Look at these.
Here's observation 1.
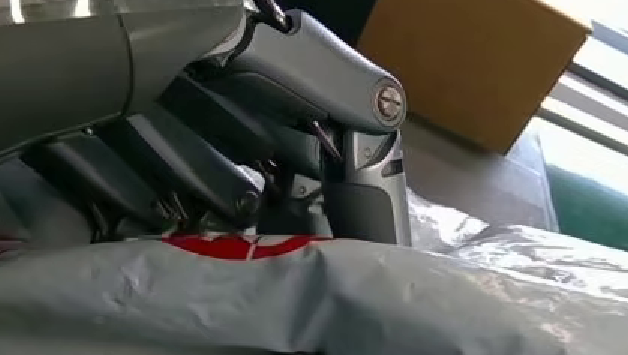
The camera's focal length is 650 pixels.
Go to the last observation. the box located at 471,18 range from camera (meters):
0.353
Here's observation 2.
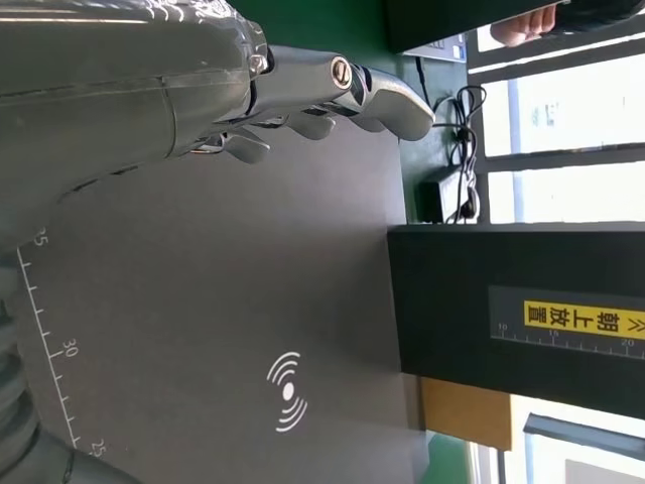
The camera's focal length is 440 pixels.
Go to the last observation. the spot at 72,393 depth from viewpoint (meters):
0.147
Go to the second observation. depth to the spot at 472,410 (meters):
0.444
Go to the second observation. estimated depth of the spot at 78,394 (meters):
0.149
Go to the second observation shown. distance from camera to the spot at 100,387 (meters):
0.156
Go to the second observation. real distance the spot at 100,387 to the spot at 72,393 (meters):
0.010
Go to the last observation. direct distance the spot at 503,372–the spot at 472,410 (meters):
0.124
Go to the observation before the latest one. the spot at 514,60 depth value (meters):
0.362
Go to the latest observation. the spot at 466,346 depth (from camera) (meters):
0.357
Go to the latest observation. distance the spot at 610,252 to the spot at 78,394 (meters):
0.308
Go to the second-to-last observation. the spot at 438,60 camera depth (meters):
0.368
